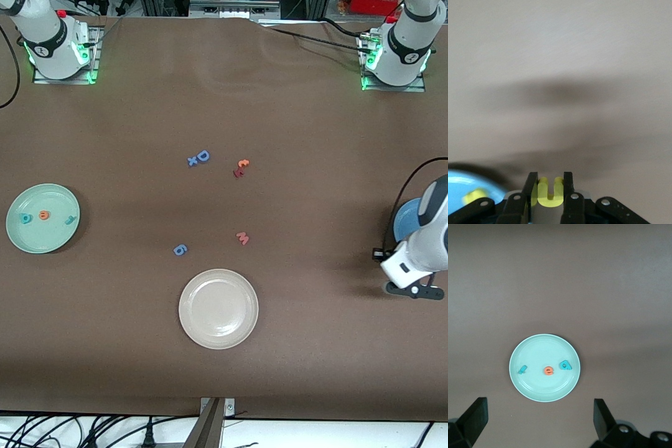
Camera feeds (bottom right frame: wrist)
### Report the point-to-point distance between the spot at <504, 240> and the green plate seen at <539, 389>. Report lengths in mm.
425 mm

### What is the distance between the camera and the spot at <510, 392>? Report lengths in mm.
536 mm

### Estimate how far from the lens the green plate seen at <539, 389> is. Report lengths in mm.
529 mm

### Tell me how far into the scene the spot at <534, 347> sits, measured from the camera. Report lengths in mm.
511 mm

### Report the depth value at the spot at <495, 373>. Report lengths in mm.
526 mm

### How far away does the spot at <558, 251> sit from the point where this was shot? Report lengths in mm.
480 mm

